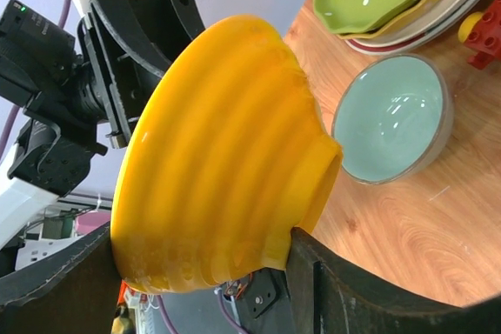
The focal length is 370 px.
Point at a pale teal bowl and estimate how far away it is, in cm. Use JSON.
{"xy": [393, 119], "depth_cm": 36.2}
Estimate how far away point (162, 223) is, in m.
0.12
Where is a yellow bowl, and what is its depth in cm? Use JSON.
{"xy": [232, 160], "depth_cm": 11.9}
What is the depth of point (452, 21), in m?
0.32
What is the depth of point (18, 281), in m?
0.09
